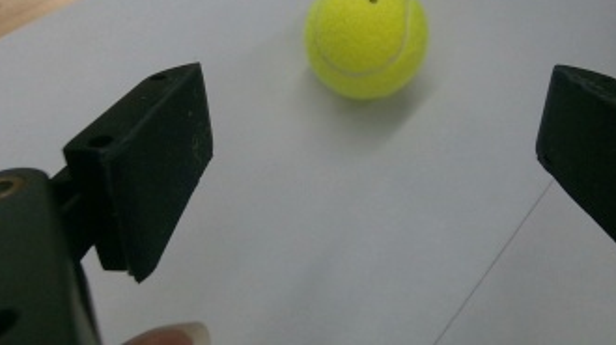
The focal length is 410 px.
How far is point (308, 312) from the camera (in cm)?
17.8
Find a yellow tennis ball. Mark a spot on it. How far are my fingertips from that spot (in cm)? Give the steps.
Where the fingertips would meet: at (366, 103), depth ≈ 10.8 cm
Yellow tennis ball: at (366, 32), depth ≈ 19.1 cm
Forward = object depth − fingertip depth = 19.1 − 10.8 = 8.3 cm
Right of the fingertips ≈ 0.4 cm
Down from the fingertips ≈ -3.7 cm
Total distance = √(forward² + right² + down²) = √(8.3² + 0.4² + (-3.7)²) = 9.1 cm
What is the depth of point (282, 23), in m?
0.267
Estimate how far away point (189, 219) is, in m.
0.196
